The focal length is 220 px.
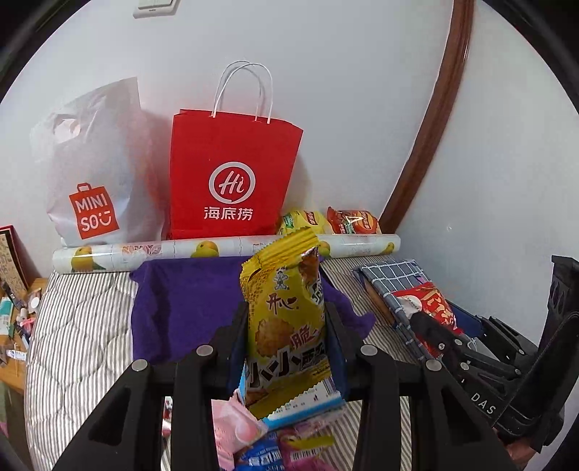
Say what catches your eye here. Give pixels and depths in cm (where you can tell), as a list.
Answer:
- purple cloth (188, 301): 33.6 cm
- red packet (431, 304): 15.2 cm
- yellow snack packet (286, 326): 9.0 cm
- white plastic bag (98, 174)

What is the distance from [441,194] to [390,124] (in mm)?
271

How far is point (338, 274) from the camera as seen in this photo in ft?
1.647

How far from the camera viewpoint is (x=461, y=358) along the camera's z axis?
0.098 metres

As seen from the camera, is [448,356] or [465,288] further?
[465,288]

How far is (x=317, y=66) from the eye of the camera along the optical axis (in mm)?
353

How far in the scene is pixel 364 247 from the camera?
548mm

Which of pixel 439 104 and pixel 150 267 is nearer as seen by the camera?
pixel 150 267

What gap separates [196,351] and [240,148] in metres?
0.341

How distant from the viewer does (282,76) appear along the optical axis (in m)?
0.354

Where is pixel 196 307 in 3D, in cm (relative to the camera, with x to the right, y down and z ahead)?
(-14.5, 8.9, 33.1)

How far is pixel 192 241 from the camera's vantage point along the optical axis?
373 millimetres

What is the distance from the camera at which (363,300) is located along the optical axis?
0.451 m

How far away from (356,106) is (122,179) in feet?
1.750

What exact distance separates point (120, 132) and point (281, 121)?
324 millimetres

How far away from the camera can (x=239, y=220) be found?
0.435 meters

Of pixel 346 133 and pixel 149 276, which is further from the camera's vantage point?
pixel 346 133

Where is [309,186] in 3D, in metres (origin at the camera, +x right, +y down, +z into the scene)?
(0.063, -0.175, 0.579)
